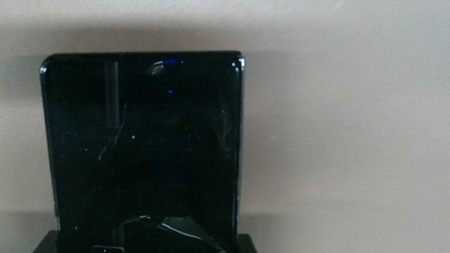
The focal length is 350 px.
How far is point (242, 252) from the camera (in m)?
0.133
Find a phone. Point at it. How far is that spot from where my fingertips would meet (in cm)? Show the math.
Where the fingertips would meet: at (152, 246), depth ≈ 16.4 cm
Phone: at (143, 125), depth ≈ 11.7 cm
Ahead = object depth - fingertip depth = 11.7 - 16.4 = -4.7 cm
Right of the fingertips ≈ 0.0 cm
Down from the fingertips ≈ -5.8 cm
Total distance = √(ahead² + right² + down²) = √((-4.7)² + 0.0² + (-5.8)²) = 7.5 cm
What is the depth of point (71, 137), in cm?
12.0
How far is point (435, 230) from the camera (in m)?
0.158
